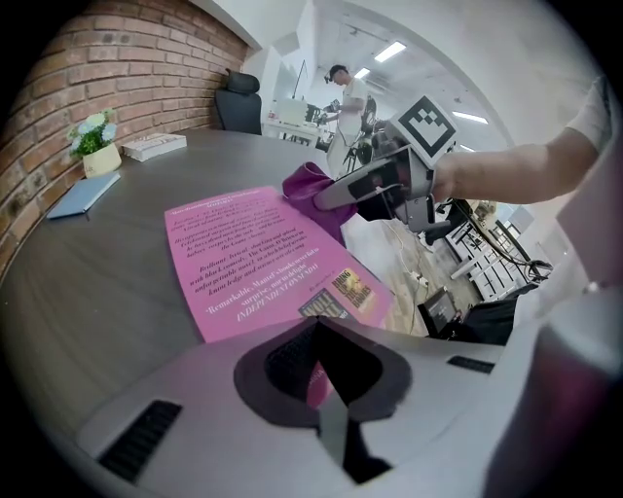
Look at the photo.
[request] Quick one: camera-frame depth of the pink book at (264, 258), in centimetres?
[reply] 13.4
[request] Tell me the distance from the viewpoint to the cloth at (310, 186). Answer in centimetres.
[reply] 18.2
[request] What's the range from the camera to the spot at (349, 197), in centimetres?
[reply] 16.2
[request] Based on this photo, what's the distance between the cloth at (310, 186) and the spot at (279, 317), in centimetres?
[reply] 15.5
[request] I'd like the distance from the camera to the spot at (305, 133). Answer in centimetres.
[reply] 129.8
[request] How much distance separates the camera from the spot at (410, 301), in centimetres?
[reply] 125.1
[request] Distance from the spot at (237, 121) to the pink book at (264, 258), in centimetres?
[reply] 119.8
